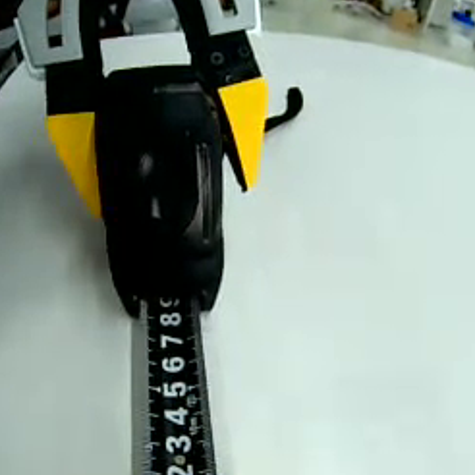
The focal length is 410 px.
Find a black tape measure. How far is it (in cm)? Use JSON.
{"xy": [176, 460], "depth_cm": 11.8}
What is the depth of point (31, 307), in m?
0.182
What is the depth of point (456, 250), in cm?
19.6
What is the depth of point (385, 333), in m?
0.167
